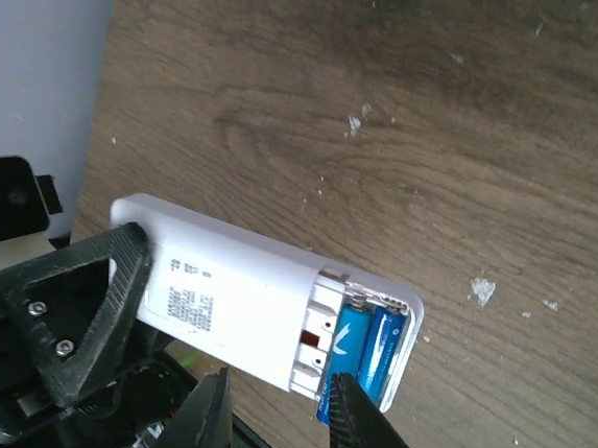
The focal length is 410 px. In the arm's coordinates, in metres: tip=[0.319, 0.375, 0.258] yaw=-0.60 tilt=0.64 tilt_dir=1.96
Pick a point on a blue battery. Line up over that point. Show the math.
Blue battery: pixel (356, 317)
Going straight down, the gripper lands at: (373, 341)
Offset right in the image ≈ -0.005 m
Offset up in the image ≈ 0.007 m
Image right, in the arm's axes = (cos(yaw), sin(yaw)) = (cos(-0.60), sin(-0.60)) = (0.825, -0.565)
Image up, in the arm's axes = (-sin(yaw), cos(yaw)) = (0.565, 0.825)
Move = offset right × image right + offset up × image up = -0.005 × (0.825, -0.565) + 0.007 × (0.565, 0.825) = (0.000, 0.009) m
Goal = tip + move = (0.319, 0.375) + (0.000, 0.009) = (0.319, 0.384) m
Distance to move = √(0.000² + 0.009²) = 0.009 m
Lined up before moving (within 0.02 m)? 0.009 < 0.02, so yes
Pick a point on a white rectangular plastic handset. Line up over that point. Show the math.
White rectangular plastic handset: pixel (256, 302)
Going straight down, the gripper lands at: (373, 341)
Offset right in the image ≈ -0.039 m
Offset up in the image ≈ 0.011 m
Image right, in the arm's axes = (cos(yaw), sin(yaw)) = (cos(-0.60), sin(-0.60)) = (0.825, -0.565)
Image up, in the arm's axes = (-sin(yaw), cos(yaw)) = (0.565, 0.825)
Move = offset right × image right + offset up × image up = -0.039 × (0.825, -0.565) + 0.011 × (0.565, 0.825) = (-0.026, 0.031) m
Goal = tip + move = (0.319, 0.375) + (-0.026, 0.031) = (0.293, 0.406) m
Distance to move = √((-0.026)² + 0.031²) = 0.040 m
Lined up before moving (within 0.02 m)? 0.040 ≥ 0.02, so no
